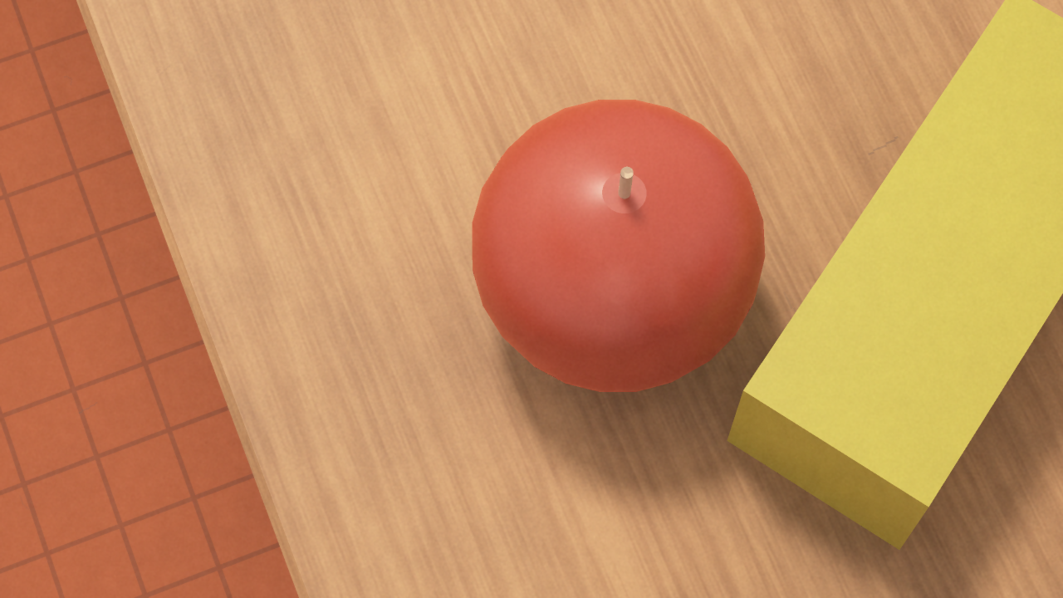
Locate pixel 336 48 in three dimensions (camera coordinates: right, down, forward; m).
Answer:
(-0.045, -0.058, 0.521)

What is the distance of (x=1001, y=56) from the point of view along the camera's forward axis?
0.48 metres

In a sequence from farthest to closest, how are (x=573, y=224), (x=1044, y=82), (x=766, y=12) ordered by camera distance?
1. (x=766, y=12)
2. (x=1044, y=82)
3. (x=573, y=224)

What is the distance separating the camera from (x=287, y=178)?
0.51 m

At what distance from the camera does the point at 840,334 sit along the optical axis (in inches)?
18.12

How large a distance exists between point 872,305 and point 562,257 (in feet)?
0.22

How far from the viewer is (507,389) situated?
49.2 cm

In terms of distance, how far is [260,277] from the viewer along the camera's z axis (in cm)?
50.1

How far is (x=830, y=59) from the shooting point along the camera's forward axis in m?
0.52

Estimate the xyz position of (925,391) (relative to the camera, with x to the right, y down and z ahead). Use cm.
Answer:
(8.0, 1.9, 45.6)

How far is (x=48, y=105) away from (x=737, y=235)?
3.275ft

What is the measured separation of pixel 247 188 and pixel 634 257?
0.11 m

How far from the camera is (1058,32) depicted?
485 millimetres

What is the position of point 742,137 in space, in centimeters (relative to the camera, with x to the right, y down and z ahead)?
(4.8, -3.7, 51.4)

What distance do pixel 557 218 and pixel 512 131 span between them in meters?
0.07

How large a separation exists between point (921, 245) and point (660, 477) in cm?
7.5

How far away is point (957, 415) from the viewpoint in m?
0.46

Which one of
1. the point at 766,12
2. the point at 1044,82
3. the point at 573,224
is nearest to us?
the point at 573,224

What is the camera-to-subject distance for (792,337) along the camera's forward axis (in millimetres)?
460

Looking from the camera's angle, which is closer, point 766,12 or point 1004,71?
point 1004,71

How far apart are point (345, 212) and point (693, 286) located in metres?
0.10

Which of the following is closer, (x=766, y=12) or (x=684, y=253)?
(x=684, y=253)

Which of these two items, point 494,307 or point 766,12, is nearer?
point 494,307
